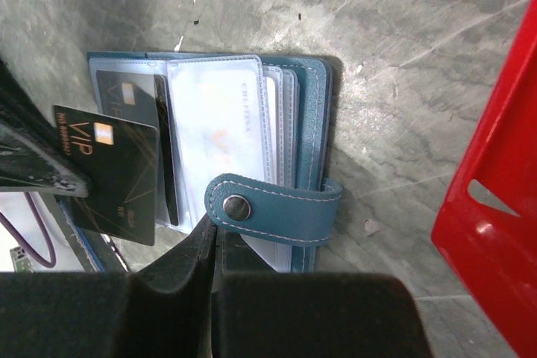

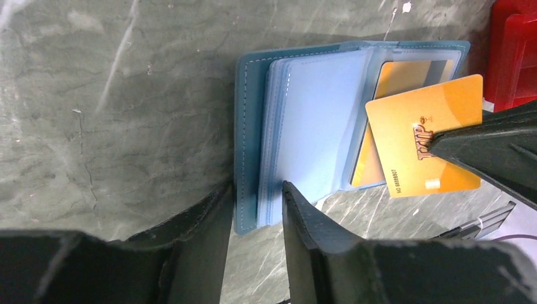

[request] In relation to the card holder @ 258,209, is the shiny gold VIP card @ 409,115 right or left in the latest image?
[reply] right
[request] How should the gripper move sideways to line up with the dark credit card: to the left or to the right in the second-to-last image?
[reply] left
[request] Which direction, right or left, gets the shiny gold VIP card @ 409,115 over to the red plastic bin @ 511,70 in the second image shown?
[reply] right
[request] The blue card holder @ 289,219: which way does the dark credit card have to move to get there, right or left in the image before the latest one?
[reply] right
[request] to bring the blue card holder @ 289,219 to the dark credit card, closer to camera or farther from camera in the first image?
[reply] farther
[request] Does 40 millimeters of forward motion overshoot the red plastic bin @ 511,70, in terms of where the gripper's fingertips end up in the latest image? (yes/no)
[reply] no
